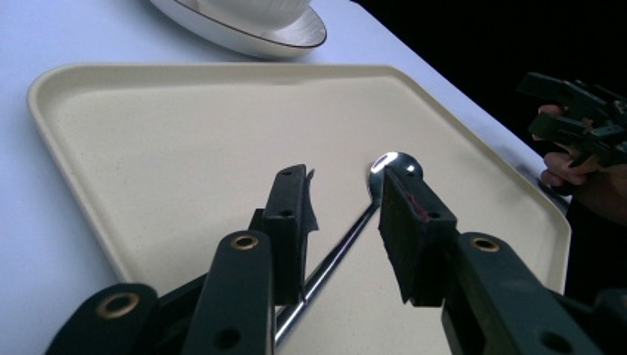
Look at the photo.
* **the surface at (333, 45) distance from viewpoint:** 39.7 cm
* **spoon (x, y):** (348, 237)
